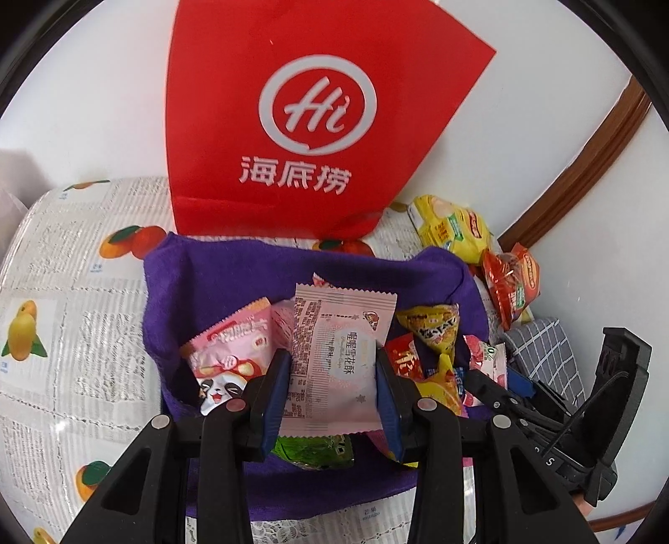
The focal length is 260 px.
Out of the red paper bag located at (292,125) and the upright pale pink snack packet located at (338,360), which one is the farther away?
red paper bag
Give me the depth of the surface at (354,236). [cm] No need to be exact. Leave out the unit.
30
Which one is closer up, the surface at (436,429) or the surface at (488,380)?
surface at (436,429)
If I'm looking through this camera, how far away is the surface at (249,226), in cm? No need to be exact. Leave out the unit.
25
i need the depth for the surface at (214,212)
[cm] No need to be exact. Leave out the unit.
22
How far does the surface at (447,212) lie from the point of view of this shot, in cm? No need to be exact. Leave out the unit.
34
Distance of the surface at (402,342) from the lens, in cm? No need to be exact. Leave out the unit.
23
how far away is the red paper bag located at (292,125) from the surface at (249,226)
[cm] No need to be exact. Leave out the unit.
12
